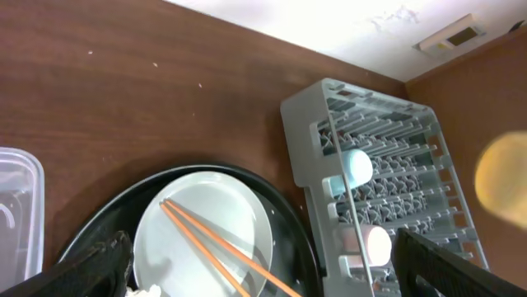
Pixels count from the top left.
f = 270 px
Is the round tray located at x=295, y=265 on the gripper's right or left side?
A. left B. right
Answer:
B
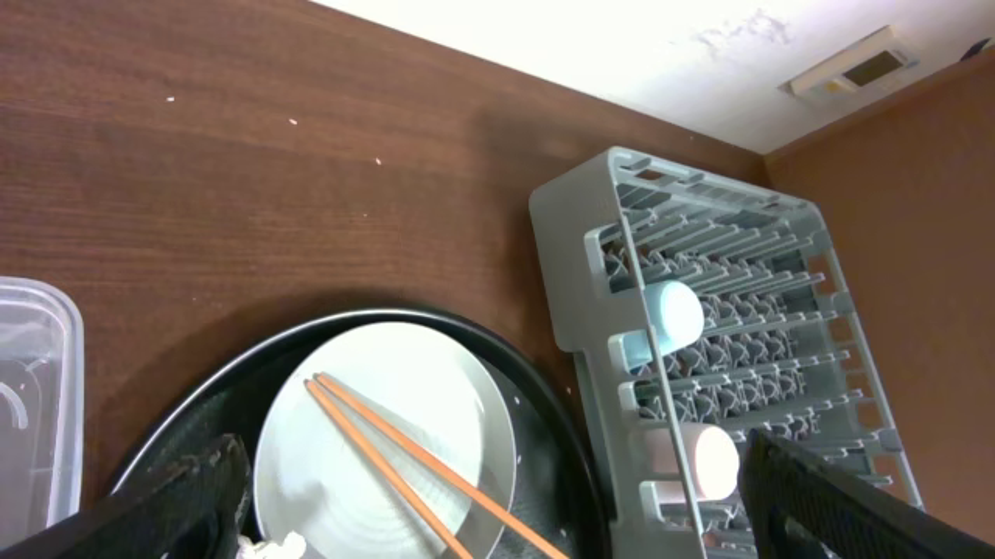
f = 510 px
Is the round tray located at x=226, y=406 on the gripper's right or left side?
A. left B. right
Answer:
A
